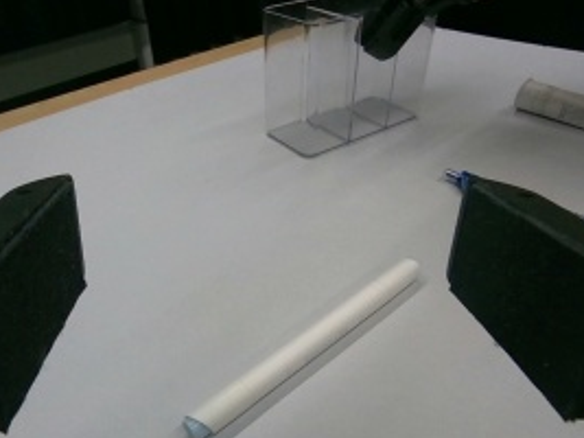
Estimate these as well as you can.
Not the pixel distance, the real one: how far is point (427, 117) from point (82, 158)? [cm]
30.1
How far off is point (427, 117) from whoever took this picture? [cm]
43.6
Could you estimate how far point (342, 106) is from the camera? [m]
0.374
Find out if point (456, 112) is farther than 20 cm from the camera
Yes
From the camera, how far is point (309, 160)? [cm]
37.3
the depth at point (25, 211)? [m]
0.078
